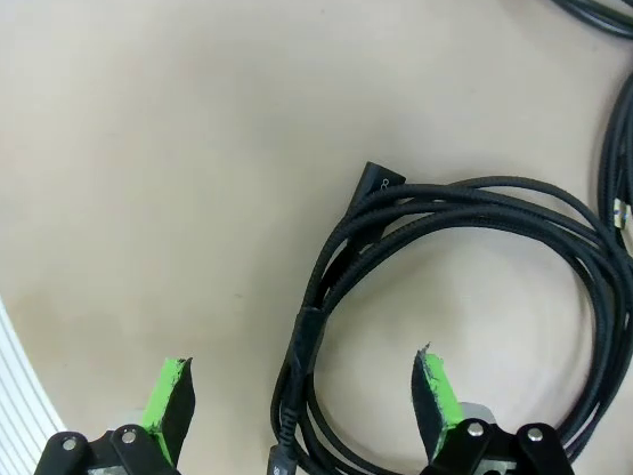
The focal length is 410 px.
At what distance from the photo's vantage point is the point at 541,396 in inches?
6.87

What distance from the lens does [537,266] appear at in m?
0.171

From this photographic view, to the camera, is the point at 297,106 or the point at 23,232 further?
the point at 23,232

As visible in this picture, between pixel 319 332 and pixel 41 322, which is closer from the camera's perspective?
pixel 319 332

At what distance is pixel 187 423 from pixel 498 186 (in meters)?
0.156

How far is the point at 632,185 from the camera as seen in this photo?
0.484 feet

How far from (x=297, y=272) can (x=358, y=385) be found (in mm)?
61

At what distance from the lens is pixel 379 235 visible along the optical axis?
167 mm

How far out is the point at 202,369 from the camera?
0.640ft

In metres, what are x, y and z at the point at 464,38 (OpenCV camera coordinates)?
(0.069, -0.092, 0.167)

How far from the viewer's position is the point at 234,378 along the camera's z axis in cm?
19.3

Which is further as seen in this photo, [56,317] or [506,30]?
[56,317]

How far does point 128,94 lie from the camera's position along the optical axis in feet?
0.620

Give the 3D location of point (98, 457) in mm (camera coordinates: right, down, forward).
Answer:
(-54, 54, 82)

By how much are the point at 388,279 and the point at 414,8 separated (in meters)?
0.127

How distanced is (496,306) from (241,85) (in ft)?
0.511

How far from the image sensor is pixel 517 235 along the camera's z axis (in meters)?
0.171

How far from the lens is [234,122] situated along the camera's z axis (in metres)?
0.183

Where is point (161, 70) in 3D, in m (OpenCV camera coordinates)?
(-0.077, -0.085, 0.186)

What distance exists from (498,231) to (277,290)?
10.4 centimetres

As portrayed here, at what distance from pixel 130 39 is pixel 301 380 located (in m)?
0.192
